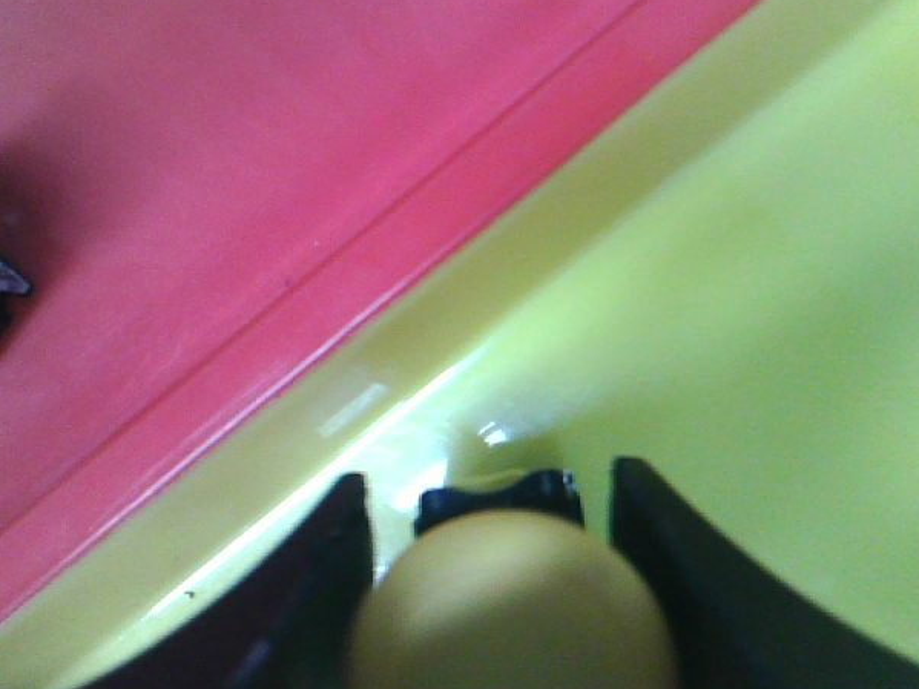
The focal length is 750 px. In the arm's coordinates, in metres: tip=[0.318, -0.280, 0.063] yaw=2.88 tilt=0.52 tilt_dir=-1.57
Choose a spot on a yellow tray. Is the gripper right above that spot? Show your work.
Yellow tray: pixel (732, 298)
Spot straight below the gripper: (503, 525)
Error right in the image: about 0.043 m
Error up in the image: about 0.040 m
Image right, in the arm's axes = (cos(yaw), sin(yaw)) = (cos(2.88), sin(2.88)) = (-0.966, 0.259)
Image up, in the arm's axes = (-sin(yaw), cos(yaw)) = (-0.259, -0.966)
Move = error right * image right + error up * image up = 0.043 * (-0.966, 0.259) + 0.040 * (-0.259, -0.966) = (-0.052, -0.028) m
Goal = tip + move = (0.318, -0.280) + (-0.052, -0.028) = (0.266, -0.308) m
Distance to move = sqrt((-0.052)^2 + (-0.028)^2) = 0.059 m
Lined up (within 0.02 m)? 0.059 >= 0.02, so no
